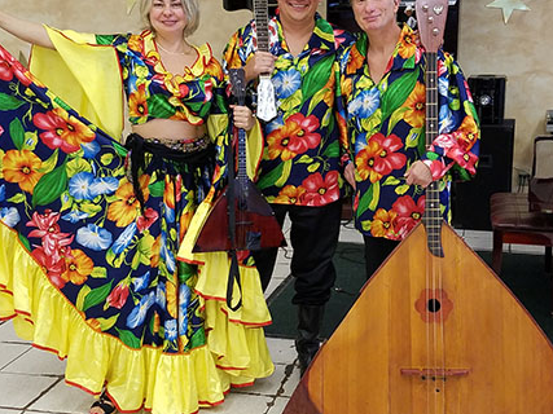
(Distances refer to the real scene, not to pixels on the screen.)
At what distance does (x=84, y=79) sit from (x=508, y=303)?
1.54 m

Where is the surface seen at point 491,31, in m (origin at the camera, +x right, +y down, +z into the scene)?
(1.46, -1.19, 5.16)

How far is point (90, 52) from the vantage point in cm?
256

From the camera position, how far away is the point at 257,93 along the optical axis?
2.47m

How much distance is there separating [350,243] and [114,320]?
94.3 inches

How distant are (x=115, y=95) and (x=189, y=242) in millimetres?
566

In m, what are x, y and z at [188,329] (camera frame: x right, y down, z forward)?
(-0.29, 0.41, 2.57)

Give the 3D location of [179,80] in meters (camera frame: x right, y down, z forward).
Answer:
(-0.31, -0.41, 2.48)

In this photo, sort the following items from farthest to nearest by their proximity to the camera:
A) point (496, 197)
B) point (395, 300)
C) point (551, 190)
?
point (496, 197) → point (551, 190) → point (395, 300)

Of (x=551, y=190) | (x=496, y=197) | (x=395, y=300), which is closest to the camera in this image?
(x=395, y=300)

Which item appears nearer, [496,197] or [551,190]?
[551,190]

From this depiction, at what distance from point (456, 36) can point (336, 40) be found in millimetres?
2805

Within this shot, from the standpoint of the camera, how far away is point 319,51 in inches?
99.6

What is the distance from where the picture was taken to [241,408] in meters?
2.69

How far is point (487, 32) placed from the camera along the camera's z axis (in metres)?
5.17

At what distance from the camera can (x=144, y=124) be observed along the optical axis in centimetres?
255

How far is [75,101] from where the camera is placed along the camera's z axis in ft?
8.82

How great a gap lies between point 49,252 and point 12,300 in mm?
230

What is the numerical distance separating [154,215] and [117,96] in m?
0.43

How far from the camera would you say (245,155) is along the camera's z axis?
2.50 m

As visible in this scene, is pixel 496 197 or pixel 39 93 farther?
pixel 496 197

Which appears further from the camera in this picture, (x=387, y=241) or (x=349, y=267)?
(x=349, y=267)

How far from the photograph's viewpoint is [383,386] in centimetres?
234
